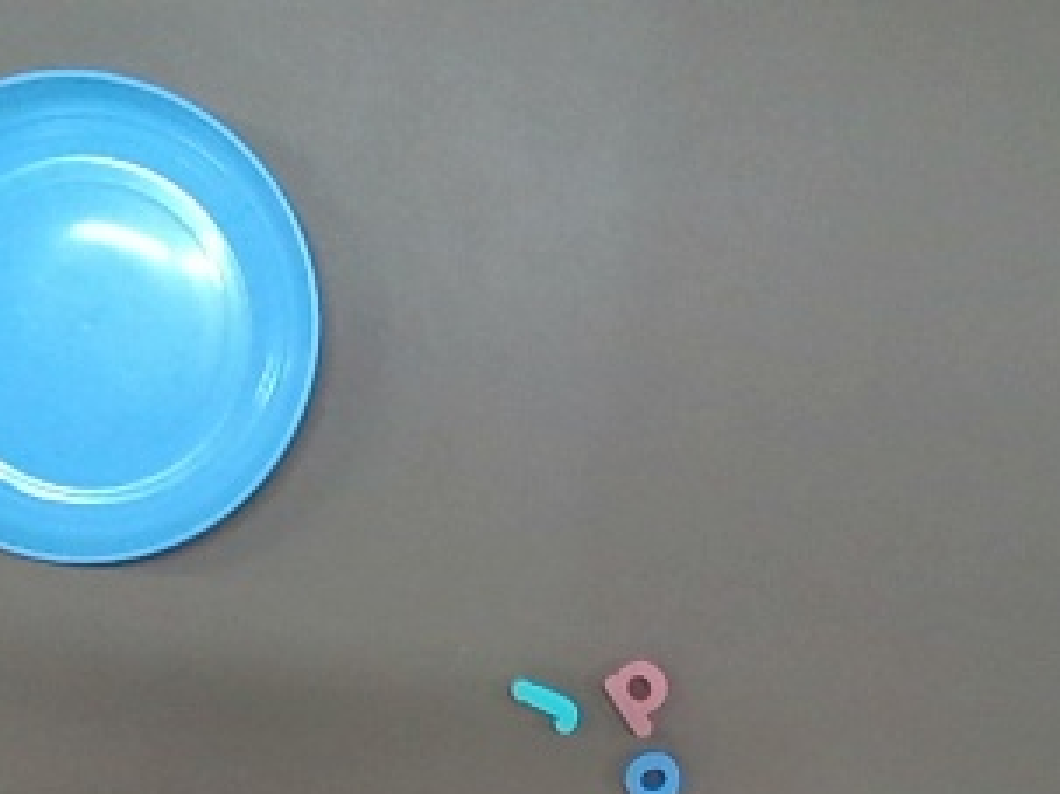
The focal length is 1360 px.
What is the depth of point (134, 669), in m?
0.605
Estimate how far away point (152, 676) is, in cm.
60.6
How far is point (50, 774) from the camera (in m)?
0.612
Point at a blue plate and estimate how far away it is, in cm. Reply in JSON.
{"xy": [71, 271], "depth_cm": 57.4}
